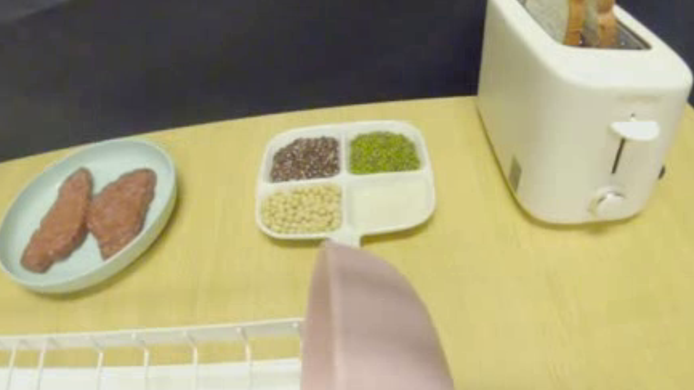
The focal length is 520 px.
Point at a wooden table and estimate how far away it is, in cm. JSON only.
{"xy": [564, 334], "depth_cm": 36.1}
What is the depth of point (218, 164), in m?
0.528
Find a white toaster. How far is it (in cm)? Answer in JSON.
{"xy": [584, 101], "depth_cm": 32.7}
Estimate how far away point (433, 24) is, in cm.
57.9
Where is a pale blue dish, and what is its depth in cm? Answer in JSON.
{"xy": [87, 214], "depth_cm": 44.5}
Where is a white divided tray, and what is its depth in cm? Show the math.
Location: (345, 183)
Endpoints: (258, 181), (433, 181)
Apparent size = 433 - 258 = 175 px
Real size ≈ 17.0 cm
Distance from the camera = focal length · real size / apparent size = 520 · 17.0 / 175 = 50.5 cm
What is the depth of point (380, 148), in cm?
50.7
